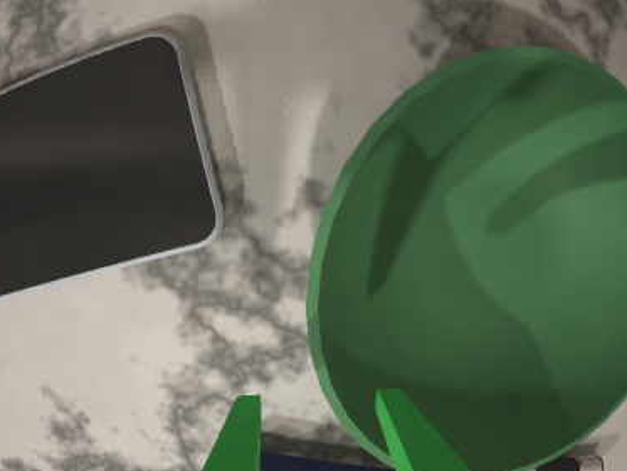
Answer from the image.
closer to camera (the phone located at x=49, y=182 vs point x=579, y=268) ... phone located at x=49, y=182
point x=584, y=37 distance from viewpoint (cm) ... 14.5
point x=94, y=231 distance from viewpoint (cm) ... 13.2
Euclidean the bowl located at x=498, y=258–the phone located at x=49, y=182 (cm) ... 15.9
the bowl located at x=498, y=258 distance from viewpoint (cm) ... 15.4
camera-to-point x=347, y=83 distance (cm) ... 14.0
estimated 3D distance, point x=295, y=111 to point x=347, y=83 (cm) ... 2.0
